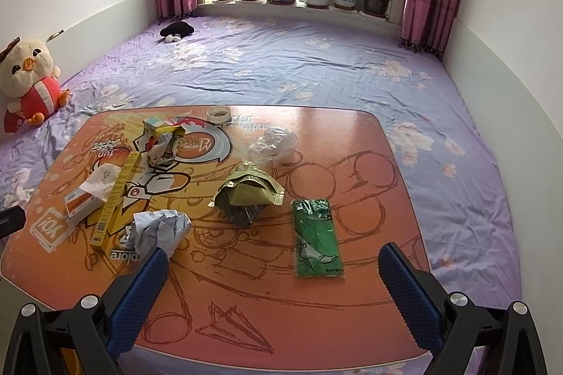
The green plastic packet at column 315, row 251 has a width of 0.040 metres.
